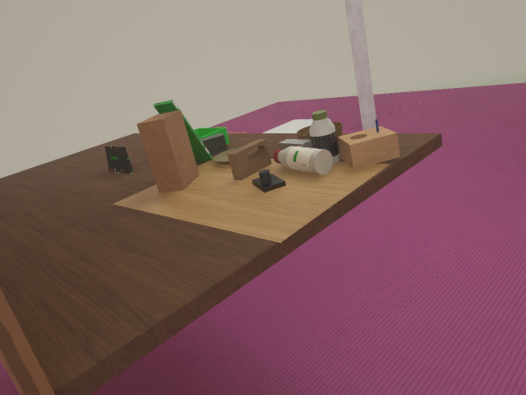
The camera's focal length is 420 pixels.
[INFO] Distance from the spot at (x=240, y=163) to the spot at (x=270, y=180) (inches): 4.3
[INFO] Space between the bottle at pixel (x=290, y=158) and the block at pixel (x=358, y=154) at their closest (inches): 1.2
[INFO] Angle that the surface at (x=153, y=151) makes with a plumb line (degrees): 0
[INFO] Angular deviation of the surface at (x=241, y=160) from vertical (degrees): 1
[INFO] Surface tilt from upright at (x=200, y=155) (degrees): 37
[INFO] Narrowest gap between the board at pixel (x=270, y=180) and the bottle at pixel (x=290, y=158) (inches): 1.3
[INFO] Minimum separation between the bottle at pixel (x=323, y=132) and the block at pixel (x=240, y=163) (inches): 4.5
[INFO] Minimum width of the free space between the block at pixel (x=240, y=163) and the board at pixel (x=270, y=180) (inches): 1.9
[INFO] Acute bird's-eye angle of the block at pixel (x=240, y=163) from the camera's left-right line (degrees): 49
